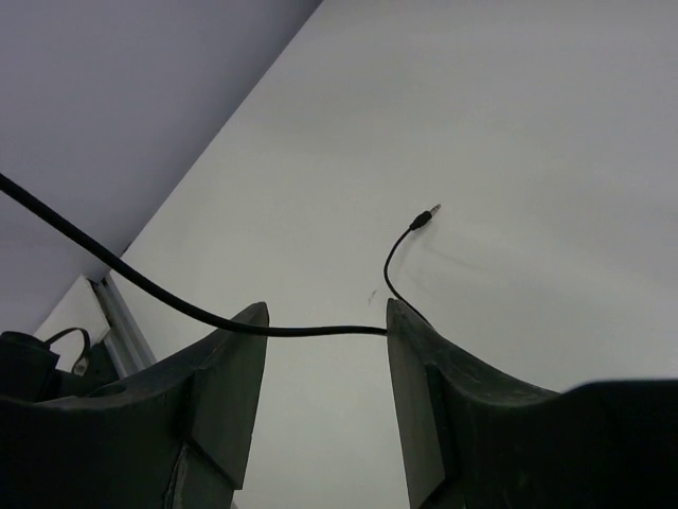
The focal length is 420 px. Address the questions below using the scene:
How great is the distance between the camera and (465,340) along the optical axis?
0.271 m

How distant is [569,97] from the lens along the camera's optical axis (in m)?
0.316

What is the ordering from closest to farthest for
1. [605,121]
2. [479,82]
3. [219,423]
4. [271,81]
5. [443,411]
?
[443,411]
[219,423]
[605,121]
[479,82]
[271,81]

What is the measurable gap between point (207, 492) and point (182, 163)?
0.682 meters

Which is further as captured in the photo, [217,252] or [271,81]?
[271,81]

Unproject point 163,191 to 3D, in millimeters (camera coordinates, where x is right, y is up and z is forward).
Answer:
(-293, 109, 688)

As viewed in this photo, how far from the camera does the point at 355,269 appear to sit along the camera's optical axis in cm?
35.4

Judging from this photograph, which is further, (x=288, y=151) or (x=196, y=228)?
(x=196, y=228)

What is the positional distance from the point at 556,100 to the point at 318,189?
0.749 ft

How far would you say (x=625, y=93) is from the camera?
29.2 cm

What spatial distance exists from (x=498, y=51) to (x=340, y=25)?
0.287m

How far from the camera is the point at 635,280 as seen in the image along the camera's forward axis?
0.765 feet

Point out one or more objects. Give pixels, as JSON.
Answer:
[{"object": "black cable", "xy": [159, 297]}]

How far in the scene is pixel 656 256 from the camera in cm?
23.3

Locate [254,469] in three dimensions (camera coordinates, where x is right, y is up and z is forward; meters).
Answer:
(-0.065, -0.160, 0.315)

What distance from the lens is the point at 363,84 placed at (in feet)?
1.586

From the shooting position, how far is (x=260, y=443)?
0.324 metres

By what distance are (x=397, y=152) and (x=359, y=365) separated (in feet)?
0.663
